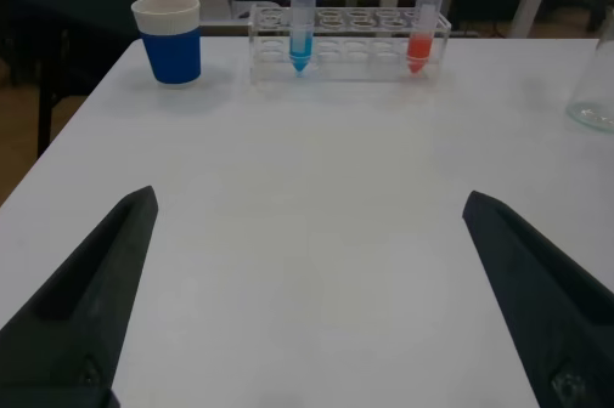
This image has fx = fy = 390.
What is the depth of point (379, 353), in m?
0.238
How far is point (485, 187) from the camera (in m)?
0.352
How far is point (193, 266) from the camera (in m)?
0.287
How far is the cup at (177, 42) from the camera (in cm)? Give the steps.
True size ≈ 6.2 cm
Edge pixels: (144, 44), (198, 42)
Size in the image = √((198 − 144)² + (44 − 42)²) = 54 px
Distance from the camera = focal length × true size ÷ size in the image = 390 × 6.2 ÷ 54 = 44.8 cm
